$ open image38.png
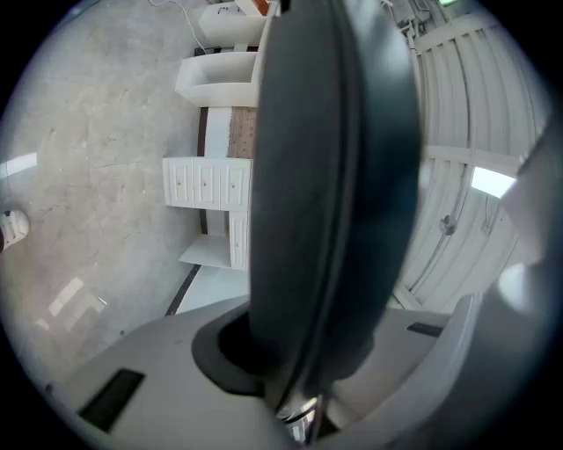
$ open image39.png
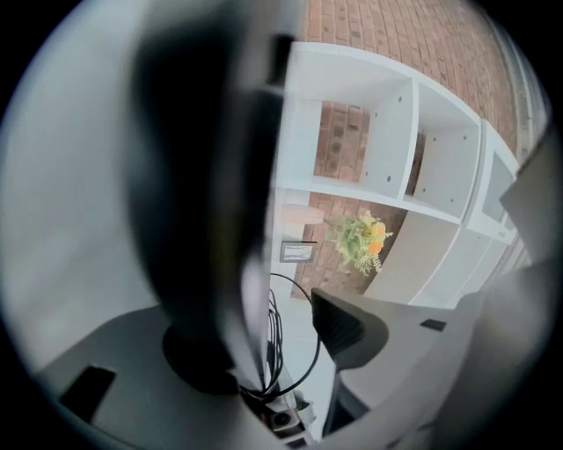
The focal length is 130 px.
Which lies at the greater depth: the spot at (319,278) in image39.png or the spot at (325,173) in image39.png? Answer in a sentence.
Of the spot at (319,278) in image39.png and the spot at (325,173) in image39.png, the one sitting further away is the spot at (319,278) in image39.png.

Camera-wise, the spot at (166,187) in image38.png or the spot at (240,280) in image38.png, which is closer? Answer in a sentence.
Looking at the spot at (166,187) in image38.png and the spot at (240,280) in image38.png, what sits nearer the lens is the spot at (166,187) in image38.png.

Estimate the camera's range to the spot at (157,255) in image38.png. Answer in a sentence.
The camera depth at the spot at (157,255) in image38.png is 0.869 meters.

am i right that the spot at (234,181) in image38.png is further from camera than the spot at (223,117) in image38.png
No.

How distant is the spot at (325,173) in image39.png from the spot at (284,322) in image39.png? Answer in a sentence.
A string stretched from the spot at (284,322) in image39.png to the spot at (325,173) in image39.png would measure 0.737 meters.

